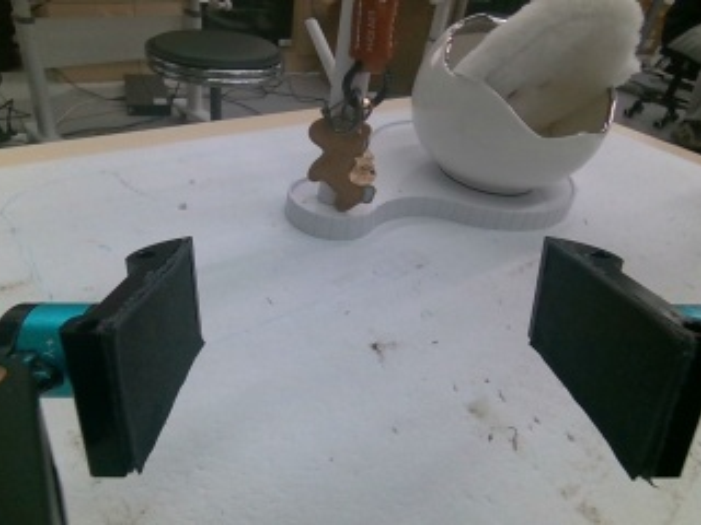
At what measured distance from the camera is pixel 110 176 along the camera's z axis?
1.023ft

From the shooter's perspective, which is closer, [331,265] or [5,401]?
[5,401]

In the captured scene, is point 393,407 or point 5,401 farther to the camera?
point 393,407

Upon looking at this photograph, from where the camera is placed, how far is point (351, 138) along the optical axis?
274mm

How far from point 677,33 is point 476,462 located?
3.714m

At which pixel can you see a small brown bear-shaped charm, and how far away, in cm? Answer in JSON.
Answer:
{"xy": [342, 165], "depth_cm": 28.3}

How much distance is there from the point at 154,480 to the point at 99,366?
4.45 inches

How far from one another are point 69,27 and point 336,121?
1671mm

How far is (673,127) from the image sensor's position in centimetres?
302.5

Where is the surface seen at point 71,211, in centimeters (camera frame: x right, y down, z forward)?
(-16.6, -3.1, 27.3)

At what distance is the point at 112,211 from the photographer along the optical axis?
11.00 inches

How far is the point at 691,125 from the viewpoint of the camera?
2968 mm

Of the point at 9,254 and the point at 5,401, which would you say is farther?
the point at 9,254

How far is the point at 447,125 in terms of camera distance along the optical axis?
1.030ft

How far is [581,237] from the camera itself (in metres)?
0.347

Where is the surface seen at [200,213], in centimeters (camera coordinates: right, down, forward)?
(-9.4, -3.1, 29.2)

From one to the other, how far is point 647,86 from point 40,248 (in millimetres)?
4090

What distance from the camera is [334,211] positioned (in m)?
0.292
